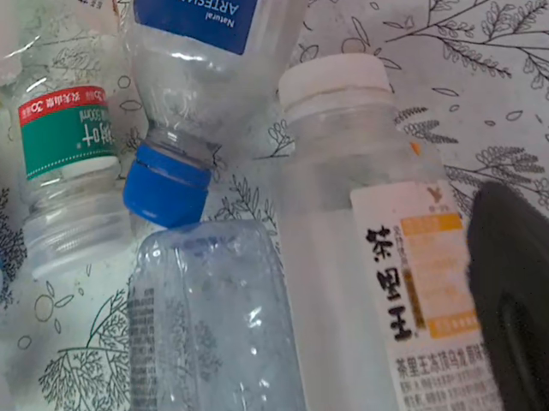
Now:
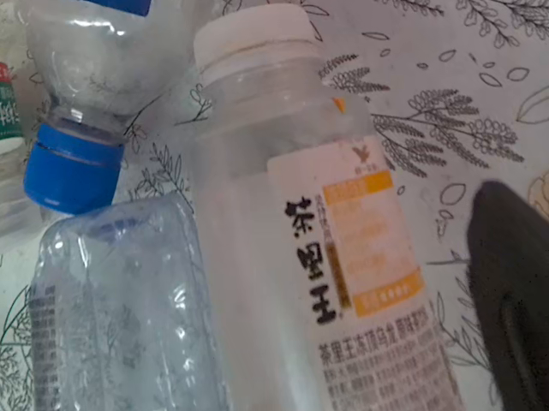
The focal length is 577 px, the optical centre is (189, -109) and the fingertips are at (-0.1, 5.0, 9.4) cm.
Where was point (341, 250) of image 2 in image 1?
[416, 277]
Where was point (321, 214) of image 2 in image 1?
[399, 243]
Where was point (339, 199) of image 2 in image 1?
[415, 232]
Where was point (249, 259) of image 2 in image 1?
[330, 281]
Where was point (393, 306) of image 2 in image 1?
[464, 334]
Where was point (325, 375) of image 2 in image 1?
[402, 387]
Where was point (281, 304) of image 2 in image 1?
[359, 323]
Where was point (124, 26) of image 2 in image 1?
[222, 62]
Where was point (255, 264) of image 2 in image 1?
[335, 286]
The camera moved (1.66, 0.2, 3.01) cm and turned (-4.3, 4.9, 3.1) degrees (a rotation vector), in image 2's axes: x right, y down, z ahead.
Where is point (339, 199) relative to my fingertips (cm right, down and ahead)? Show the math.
In image 1: (415, 232)
Lens distortion: small, but non-square pixels can throw off triangulation
Depth by eye ≈ 14.8 cm
Right of the camera ≈ 3.9 cm
Down from the camera ≈ 7.4 cm
From the fingertips = (right, down, depth) − fingertips = (3.9, 7.4, 14.8) − (-0.1, 5.0, 9.4) = (4.0, 2.4, 5.4) cm
Would the fingertips close on that exact spot? no
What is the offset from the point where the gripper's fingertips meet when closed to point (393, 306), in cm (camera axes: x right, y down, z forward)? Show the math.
In image 1: (464, 334)
Lens distortion: small
With the camera's turn undone = (464, 334) rotated by (4.3, -4.9, -3.1) degrees = (414, 242)
Disparity in y = 242 − 306 = -64 px
Pixels from centre = 242 − (-109) = 351 px
Depth = (focal length × move down − pixels from centre × move ahead) / disparity = (577 × 0.2 − 351 × 3.01) / (-64) = (115.4 − 1056.51) / (-64) = -941.11 / (-64) = 14.7 cm
Right of the camera ≈ 5.3 cm
Down from the camera ≈ 9.9 cm
From the fingertips = (right, down, depth) − fingertips = (5.3, 9.9, 14.7) − (-0.1, 5.0, 9.4) = (5.4, 4.9, 5.3) cm
Would the fingertips close on that exact spot? no
